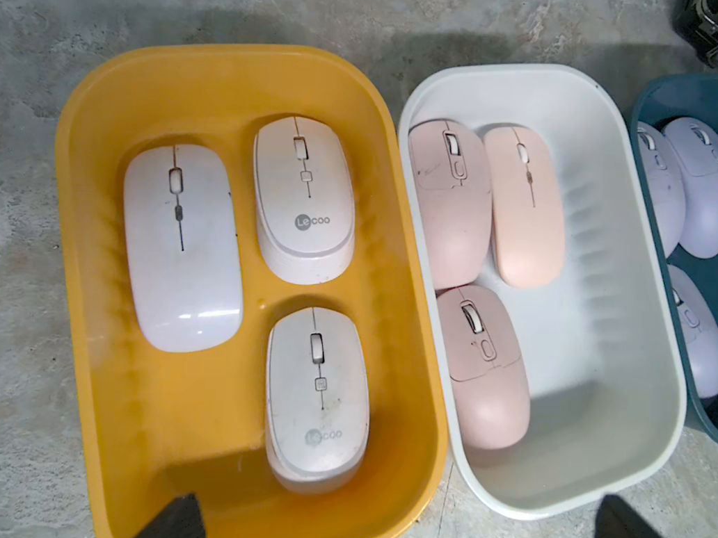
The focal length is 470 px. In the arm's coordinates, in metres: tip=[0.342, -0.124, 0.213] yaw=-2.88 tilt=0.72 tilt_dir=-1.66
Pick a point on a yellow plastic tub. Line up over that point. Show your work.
Yellow plastic tub: pixel (170, 411)
Going straight down, the gripper lands at: (306, 407)
Offset right in the picture ≈ -0.074 m
Offset up in the picture ≈ -0.001 m
Picture right, in the arm's axes = (cos(yaw), sin(yaw)) = (cos(-2.88), sin(-2.88)) = (-0.966, -0.259)
Picture up, in the arm's axes = (-sin(yaw), cos(yaw)) = (0.259, -0.966)
Move = offset right × picture right + offset up × picture up = -0.074 × (-0.966, -0.259) + (-0.001) × (0.259, -0.966) = (0.071, 0.020) m
Goal = tip + move = (0.342, -0.124) + (0.071, 0.020) = (0.413, -0.104) m
Distance to move = √(0.071² + 0.020²) = 0.074 m
Lined up already (within 0.02 m)? 0.074 ≥ 0.02, so no
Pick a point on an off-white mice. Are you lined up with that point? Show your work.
Off-white mice: pixel (184, 263)
Going straight down, the gripper lands at: (306, 407)
Offset right in the picture ≈ -0.068 m
Offset up in the picture ≈ 0.073 m
Picture right, in the arm's axes = (cos(yaw), sin(yaw)) = (cos(-2.88), sin(-2.88)) = (-0.966, -0.259)
Picture up, in the arm's axes = (-sin(yaw), cos(yaw)) = (0.259, -0.966)
Move = offset right × picture right + offset up × picture up = -0.068 × (-0.966, -0.259) + 0.073 × (0.259, -0.966) = (0.085, -0.053) m
Goal = tip + move = (0.342, -0.124) + (0.085, -0.053) = (0.427, -0.177) m
Distance to move = √(0.085² + (-0.053)²) = 0.100 m
Lined up (within 0.02 m)? 0.100 ≥ 0.02, so no
